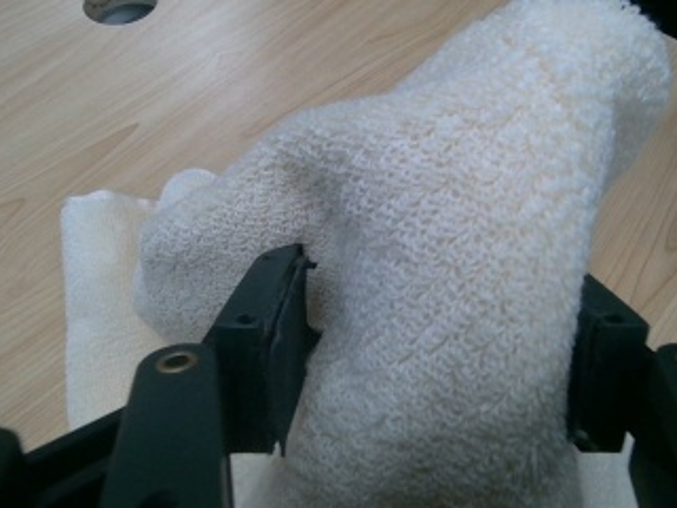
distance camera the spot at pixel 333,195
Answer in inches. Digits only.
3.6
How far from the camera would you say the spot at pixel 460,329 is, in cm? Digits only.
7.6
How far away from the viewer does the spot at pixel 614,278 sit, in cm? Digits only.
23.0
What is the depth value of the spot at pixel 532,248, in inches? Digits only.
3.0
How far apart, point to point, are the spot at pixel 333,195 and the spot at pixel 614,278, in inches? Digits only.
7.9
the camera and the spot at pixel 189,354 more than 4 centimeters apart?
yes
